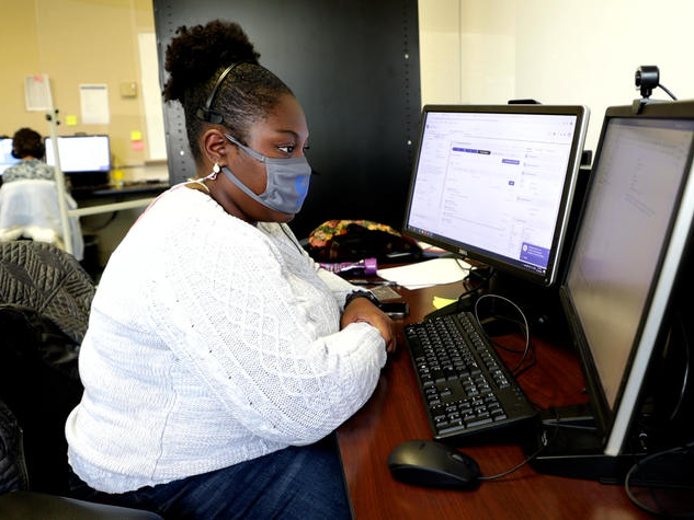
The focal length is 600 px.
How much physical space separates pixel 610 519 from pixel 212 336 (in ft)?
1.78

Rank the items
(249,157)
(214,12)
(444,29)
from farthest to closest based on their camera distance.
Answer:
(444,29) → (214,12) → (249,157)

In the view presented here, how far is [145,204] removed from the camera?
4.08 m

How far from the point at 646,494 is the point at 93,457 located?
820mm

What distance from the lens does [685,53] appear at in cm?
143

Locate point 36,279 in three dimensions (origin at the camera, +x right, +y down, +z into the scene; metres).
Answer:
(-0.60, 0.04, 1.16)

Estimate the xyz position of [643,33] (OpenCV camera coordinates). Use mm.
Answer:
(777, -596, 1572)

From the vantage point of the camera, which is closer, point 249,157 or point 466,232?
point 249,157

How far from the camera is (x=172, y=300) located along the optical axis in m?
0.85

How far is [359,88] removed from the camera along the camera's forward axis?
8.55 ft

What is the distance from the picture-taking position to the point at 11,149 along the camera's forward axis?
5139 millimetres

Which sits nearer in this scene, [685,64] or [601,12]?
[685,64]

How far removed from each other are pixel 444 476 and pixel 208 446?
426 millimetres

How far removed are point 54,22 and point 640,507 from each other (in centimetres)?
569

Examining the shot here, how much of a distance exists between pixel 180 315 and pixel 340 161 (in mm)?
1869

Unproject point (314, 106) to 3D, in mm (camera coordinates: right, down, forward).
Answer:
(-141, -658, 2567)

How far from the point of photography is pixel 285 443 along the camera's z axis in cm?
96

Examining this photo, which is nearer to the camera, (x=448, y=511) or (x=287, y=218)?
(x=448, y=511)

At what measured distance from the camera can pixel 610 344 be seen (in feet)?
2.09

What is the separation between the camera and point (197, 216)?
94 cm

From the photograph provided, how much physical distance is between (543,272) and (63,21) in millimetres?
5205

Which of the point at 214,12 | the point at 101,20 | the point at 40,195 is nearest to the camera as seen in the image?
the point at 214,12

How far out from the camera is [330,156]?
262cm
